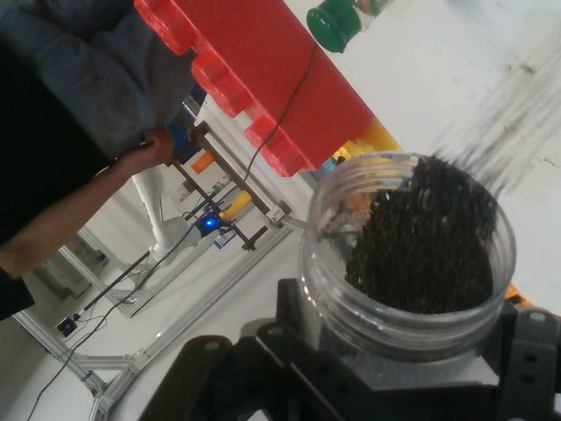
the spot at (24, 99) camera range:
982 mm
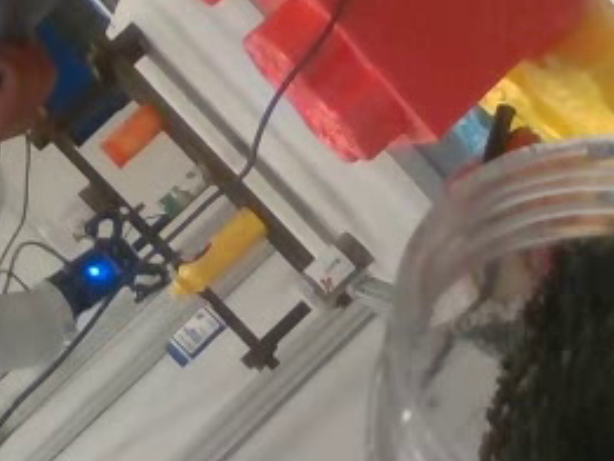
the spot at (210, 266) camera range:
2407 mm
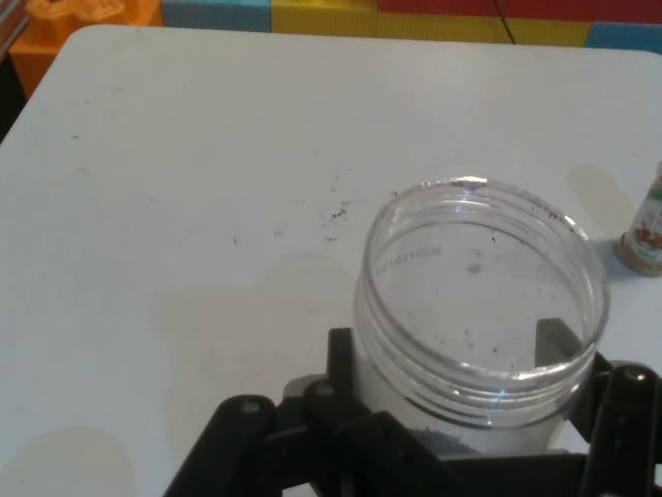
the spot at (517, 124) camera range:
535 mm
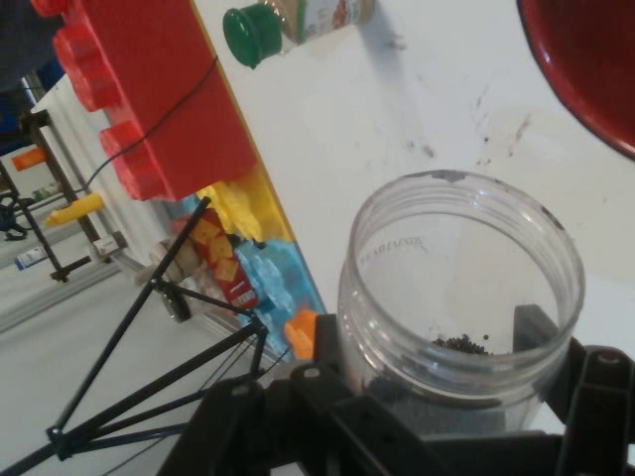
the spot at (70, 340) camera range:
2456 mm
